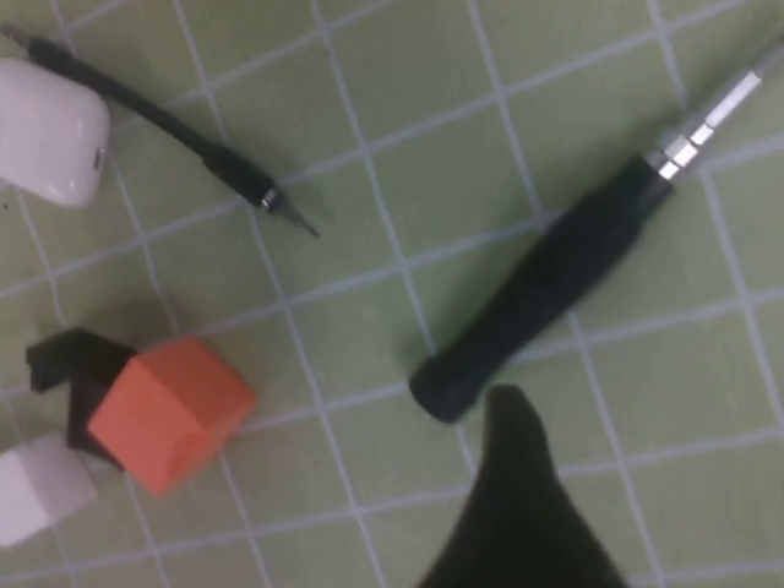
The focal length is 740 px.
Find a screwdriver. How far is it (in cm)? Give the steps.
Pixel: (594, 233)
Edge pixels: (581, 200), (628, 247)
Apparent size = √((628 - 581)² + (247 - 200)²) = 66 px
Physical size ≈ 2.0 cm
Depth = focal length · physical size / apparent size = 740 · 2.0 / 66 = 22.4 cm
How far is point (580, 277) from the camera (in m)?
0.23
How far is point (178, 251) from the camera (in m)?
0.28
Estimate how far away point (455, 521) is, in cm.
26.7
